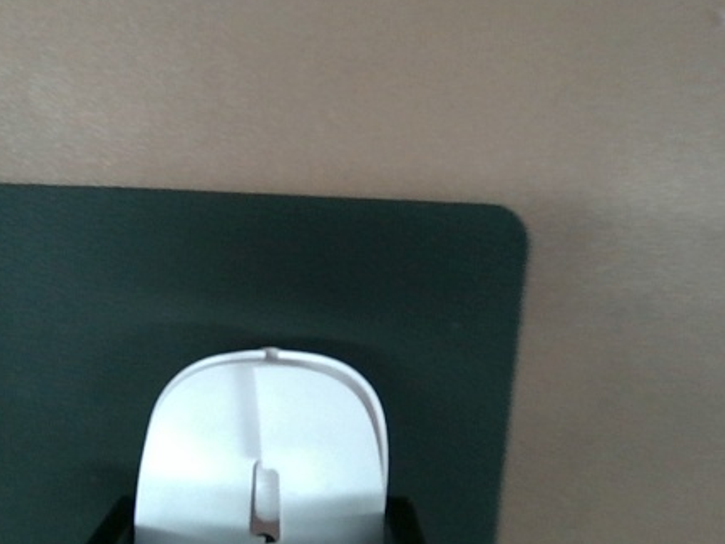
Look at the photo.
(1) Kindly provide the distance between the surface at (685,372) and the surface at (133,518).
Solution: 15.6 centimetres.
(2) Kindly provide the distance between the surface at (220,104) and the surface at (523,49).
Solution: 7.9 centimetres.
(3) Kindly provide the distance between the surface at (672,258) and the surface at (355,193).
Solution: 9.0 centimetres.
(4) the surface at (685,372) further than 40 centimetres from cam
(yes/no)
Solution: No.
